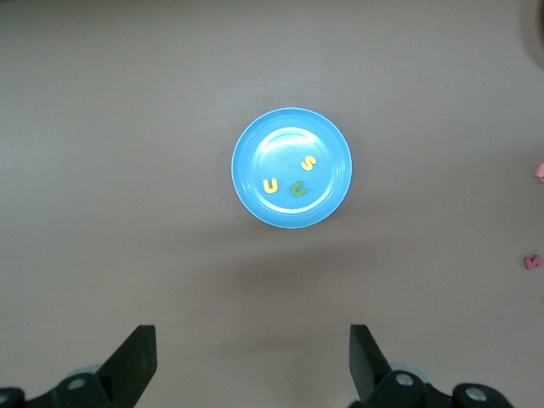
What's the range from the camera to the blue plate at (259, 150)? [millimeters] Approximately 553 millimeters.
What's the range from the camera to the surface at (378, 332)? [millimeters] Approximately 607 millimeters.
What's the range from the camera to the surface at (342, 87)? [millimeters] Approximately 541 millimeters.
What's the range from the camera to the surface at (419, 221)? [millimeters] Approximately 575 millimeters.
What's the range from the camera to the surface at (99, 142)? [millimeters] Approximately 562 millimeters.
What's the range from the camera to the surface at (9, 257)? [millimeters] Approximately 598 millimeters.
